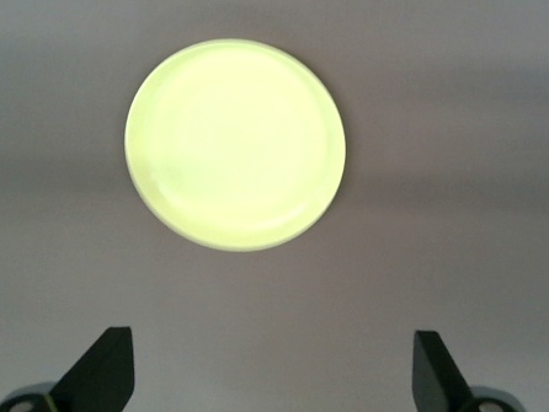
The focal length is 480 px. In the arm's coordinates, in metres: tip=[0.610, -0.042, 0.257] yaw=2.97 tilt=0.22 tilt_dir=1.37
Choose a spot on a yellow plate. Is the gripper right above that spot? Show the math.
Yellow plate: at (236, 135)
Spot straight below the gripper: (295, 140)
Offset right in the picture ≈ -0.051 m
Offset up in the picture ≈ 0.004 m
Picture right, in the arm's axes = (cos(yaw), sin(yaw)) = (cos(2.97), sin(2.97)) = (-0.985, 0.171)
Picture up, in the arm's axes = (-sin(yaw), cos(yaw)) = (-0.171, -0.985)
Move = offset right · picture right + offset up · picture up = -0.051 · (-0.985, 0.171) + 0.004 · (-0.171, -0.985) = (0.050, -0.013) m
Goal = tip + move = (0.610, -0.042) + (0.050, -0.013) = (0.660, -0.055) m
Length of the move = √(0.050² + (-0.013)²) = 0.052 m
Lined up (within 0.02 m)? 0.052 ≥ 0.02, so no
